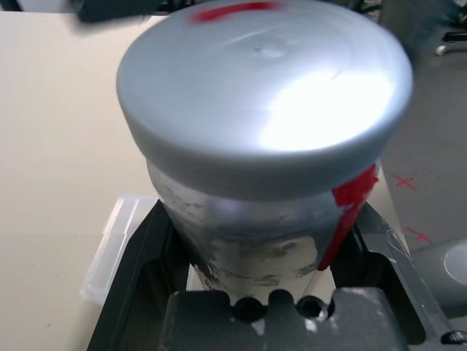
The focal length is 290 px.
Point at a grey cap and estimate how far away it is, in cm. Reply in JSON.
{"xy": [274, 99], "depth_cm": 5.6}
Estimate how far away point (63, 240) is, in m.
0.269
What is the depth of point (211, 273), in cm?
9.3
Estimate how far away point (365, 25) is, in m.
0.067
